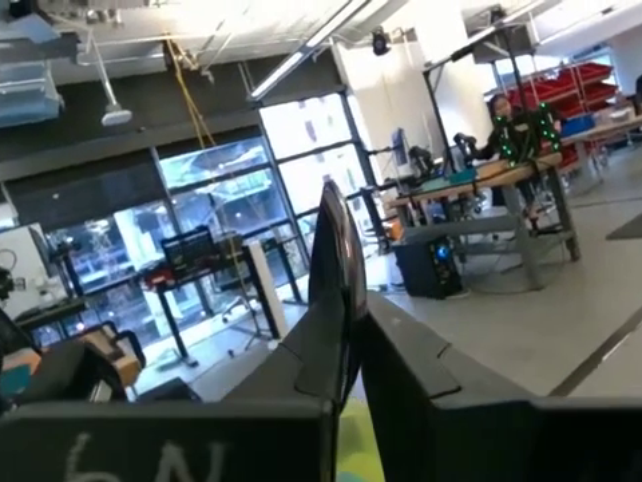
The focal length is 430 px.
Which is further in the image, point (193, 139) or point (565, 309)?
point (193, 139)

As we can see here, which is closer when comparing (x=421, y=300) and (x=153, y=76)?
(x=421, y=300)

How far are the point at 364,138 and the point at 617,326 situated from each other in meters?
3.448

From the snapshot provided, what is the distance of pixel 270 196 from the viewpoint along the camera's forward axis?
4.905 metres

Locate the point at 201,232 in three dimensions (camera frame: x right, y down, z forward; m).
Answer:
(-1.149, -0.086, 4.160)

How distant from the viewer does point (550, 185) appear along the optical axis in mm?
3253

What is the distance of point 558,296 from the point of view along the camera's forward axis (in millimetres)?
2726

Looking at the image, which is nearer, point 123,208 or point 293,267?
point 123,208

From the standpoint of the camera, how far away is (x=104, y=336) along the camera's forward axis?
1.894 metres

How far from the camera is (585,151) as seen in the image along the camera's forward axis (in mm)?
5199

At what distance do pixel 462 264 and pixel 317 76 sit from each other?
2904 millimetres

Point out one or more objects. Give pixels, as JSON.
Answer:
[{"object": "dark bowl", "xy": [333, 248]}]

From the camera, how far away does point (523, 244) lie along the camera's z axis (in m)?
3.045

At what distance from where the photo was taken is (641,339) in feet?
6.590

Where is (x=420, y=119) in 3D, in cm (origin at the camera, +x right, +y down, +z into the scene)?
(113.3, -138.1, 493.2)

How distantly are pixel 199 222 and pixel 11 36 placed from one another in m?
2.217

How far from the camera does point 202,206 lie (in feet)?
15.200

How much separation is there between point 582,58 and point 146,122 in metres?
4.894
